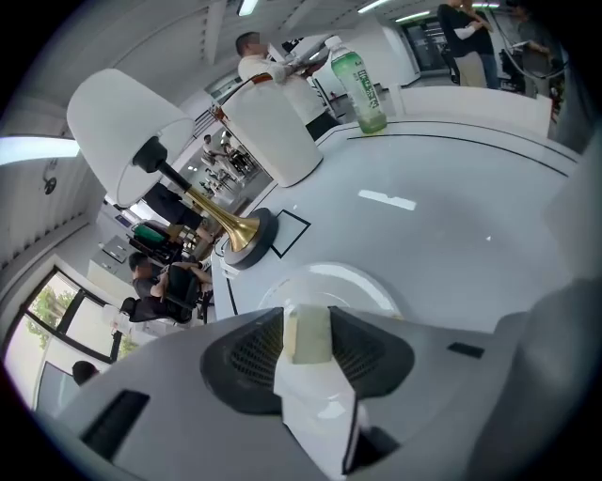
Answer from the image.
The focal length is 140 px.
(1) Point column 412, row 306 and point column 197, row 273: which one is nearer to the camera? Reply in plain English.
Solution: Between point column 197, row 273 and point column 412, row 306, the nearer to the camera turns out to be point column 412, row 306.
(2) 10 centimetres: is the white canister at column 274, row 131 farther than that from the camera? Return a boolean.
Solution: true
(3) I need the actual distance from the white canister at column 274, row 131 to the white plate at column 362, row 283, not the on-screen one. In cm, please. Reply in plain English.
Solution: The vector from the white canister at column 274, row 131 to the white plate at column 362, row 283 has a length of 27.5 centimetres.
